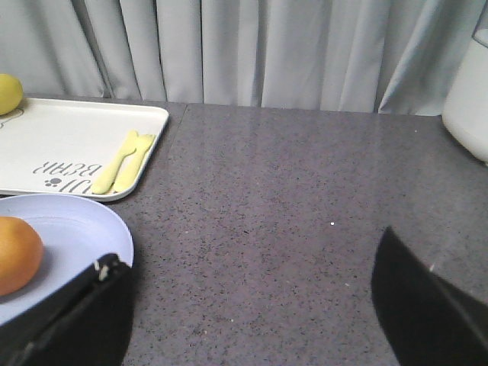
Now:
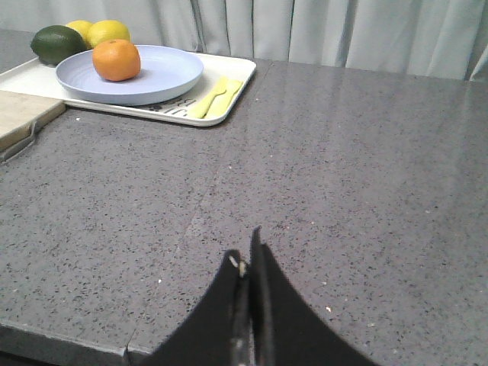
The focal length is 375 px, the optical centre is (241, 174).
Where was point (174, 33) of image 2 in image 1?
[76, 79]
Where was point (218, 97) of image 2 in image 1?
[127, 159]
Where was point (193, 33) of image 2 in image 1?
[97, 80]
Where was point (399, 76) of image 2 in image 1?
[313, 114]
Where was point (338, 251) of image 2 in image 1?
[259, 355]
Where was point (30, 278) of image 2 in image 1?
out of view
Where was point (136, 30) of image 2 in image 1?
[32, 79]
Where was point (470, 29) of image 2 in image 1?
[374, 66]
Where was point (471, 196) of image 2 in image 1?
hidden
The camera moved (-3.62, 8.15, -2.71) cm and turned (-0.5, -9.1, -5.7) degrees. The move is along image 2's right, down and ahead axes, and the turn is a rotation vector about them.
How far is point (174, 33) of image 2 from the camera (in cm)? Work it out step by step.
In image 1: (76, 79)
Lens distortion: small
Without the rotation = (76, 79) rotated by (0.5, 9.1, 5.7) degrees = (152, 68)
Disparity in y = 68 − 33 = 35 px
Pixels from centre = 68 − 174 = -106 px
Depth = (focal length × move down − pixels from centre × move ahead) ÷ disparity = (375 × 8.15 − (-106) × (-2.71)) ÷ 35 = (3056.25 − 287.26) ÷ 35 = 2768.99 ÷ 35 = 79.1 cm
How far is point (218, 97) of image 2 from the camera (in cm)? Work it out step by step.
In image 1: (127, 159)
Lens distortion: small
Without the rotation = (127, 159) rotated by (0.5, 9.1, 5.7) degrees = (192, 148)
Disparity in y = 148 − 97 = 51 px
Pixels from centre = 148 − 174 = -26 px
Depth = (focal length × move down − pixels from centre × move ahead) ÷ disparity = (375 × 8.15 − (-26) × (-2.71)) ÷ 51 = (3056.25 − 70.46) ÷ 51 = 2985.79 ÷ 51 = 58.5 cm
